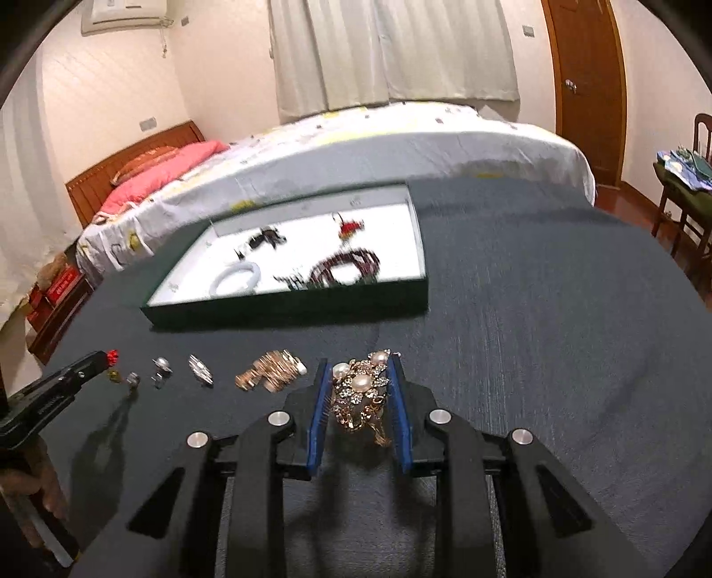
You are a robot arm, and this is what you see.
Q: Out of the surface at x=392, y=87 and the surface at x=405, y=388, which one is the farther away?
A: The surface at x=392, y=87
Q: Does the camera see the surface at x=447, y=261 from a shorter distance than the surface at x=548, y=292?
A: No
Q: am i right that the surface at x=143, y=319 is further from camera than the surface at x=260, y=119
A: No
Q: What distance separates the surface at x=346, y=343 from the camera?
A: Roughly 20.8 cm
